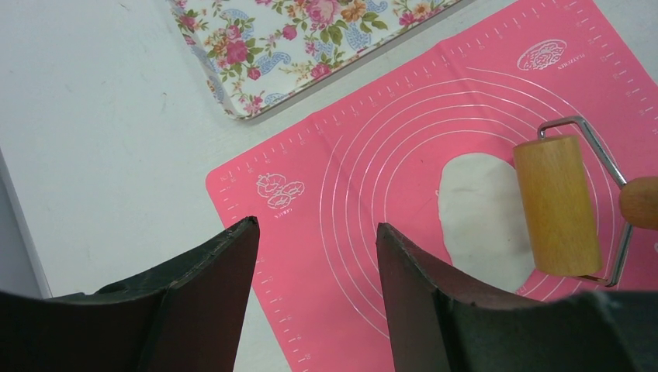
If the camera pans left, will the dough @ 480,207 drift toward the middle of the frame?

No.

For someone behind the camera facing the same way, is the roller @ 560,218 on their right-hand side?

Yes.

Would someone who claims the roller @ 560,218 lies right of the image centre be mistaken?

No.

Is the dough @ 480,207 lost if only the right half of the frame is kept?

No.

